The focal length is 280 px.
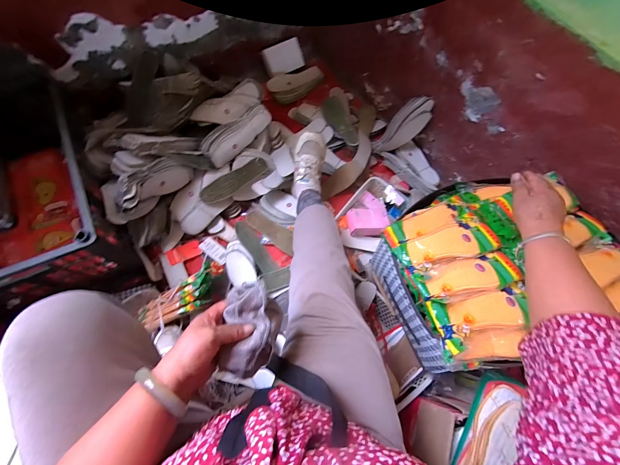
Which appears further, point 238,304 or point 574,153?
point 574,153

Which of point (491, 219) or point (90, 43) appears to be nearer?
point (491, 219)

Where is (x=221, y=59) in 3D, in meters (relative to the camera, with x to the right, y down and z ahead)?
(-0.325, -0.635, 1.012)

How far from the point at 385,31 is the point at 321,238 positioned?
772mm

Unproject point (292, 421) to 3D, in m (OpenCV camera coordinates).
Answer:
(-0.017, 0.185, 0.269)

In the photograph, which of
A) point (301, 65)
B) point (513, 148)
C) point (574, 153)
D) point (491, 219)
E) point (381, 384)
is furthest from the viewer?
point (301, 65)

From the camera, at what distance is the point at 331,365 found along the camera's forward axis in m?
0.425

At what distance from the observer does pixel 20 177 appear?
0.734m

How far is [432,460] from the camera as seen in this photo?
0.527m

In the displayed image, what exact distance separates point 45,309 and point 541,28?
101.2 cm

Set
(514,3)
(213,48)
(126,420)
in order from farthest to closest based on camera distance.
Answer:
(213,48), (514,3), (126,420)

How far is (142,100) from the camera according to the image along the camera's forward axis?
0.827m

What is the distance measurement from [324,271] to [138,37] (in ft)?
2.831

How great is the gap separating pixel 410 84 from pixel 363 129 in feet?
0.690

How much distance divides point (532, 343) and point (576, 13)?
25.88 inches

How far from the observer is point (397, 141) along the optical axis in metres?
0.965

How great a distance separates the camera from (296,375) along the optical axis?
16.74 inches

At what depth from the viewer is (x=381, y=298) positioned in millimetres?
736

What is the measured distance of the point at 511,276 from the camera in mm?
487

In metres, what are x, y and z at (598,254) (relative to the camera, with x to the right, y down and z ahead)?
(0.545, 0.041, 0.519)

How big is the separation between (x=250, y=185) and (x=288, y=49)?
631mm

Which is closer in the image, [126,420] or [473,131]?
[126,420]

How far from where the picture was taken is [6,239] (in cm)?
69.2
